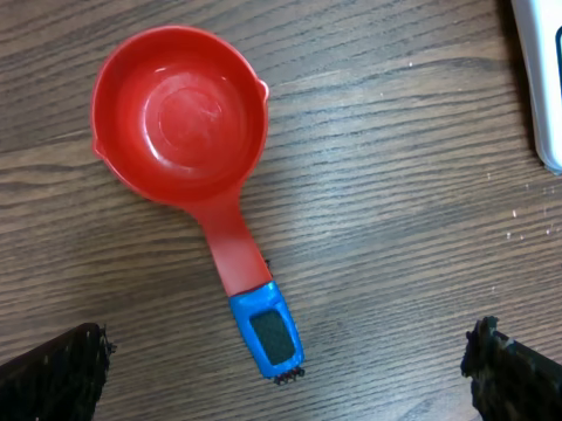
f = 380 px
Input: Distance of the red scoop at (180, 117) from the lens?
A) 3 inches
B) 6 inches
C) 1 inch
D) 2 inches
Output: B
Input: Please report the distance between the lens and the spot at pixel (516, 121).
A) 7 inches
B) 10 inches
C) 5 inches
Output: A
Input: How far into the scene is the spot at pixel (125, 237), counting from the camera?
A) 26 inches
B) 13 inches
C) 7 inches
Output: C
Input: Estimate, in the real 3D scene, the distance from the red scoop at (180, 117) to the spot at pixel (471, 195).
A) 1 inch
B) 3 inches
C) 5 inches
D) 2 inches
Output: C
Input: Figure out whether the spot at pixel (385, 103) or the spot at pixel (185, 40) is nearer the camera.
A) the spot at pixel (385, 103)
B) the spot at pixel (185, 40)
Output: B
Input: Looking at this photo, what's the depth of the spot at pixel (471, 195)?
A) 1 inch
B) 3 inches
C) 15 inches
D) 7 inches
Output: D
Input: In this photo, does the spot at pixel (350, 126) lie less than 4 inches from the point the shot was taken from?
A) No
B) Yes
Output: A
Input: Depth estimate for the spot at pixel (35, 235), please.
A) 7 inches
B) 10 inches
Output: A
